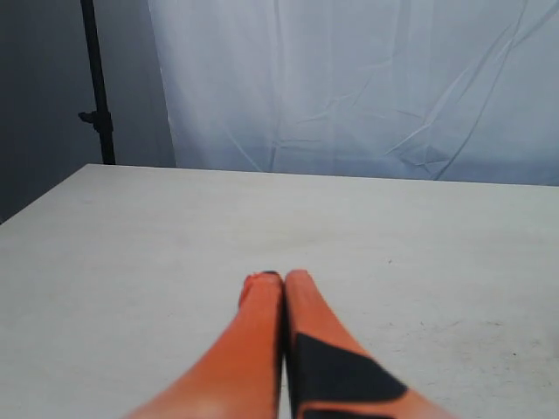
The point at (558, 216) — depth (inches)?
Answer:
I'd estimate 22.7in.
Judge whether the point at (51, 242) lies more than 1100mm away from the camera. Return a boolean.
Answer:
false
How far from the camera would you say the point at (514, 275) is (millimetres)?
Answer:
459mm.
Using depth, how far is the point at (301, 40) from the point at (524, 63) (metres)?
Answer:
It comes to 0.334m.
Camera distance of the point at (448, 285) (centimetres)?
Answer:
I'd estimate 44.4cm.
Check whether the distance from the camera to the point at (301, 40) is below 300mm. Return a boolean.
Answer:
false
